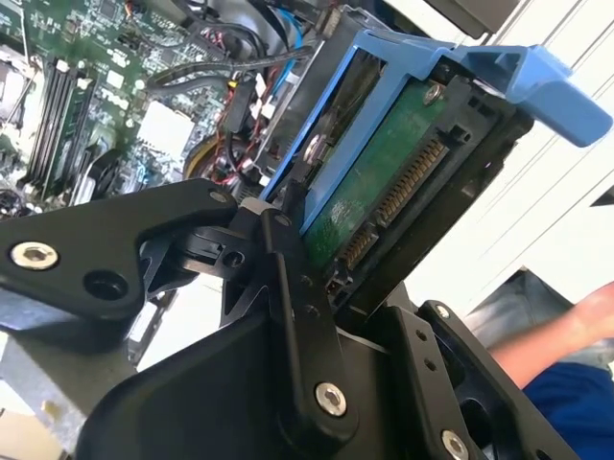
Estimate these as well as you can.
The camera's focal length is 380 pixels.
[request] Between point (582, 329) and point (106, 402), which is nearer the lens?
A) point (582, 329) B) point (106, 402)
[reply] B)
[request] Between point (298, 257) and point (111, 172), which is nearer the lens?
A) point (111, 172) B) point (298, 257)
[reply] B)
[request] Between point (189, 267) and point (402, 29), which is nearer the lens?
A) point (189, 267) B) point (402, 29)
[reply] A)
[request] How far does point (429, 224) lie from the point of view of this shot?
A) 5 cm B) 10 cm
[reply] B)
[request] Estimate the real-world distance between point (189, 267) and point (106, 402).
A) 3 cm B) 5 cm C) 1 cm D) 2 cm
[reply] B)
